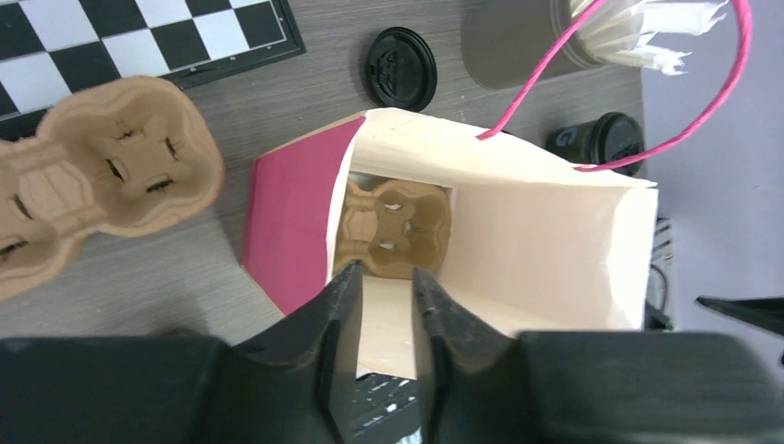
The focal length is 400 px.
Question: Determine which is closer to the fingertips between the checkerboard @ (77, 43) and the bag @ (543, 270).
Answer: the bag

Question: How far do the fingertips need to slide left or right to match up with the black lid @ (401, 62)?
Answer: right 1.4 centimetres

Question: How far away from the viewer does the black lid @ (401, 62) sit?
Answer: around 44.8 centimetres

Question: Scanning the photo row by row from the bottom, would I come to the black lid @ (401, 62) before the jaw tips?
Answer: no

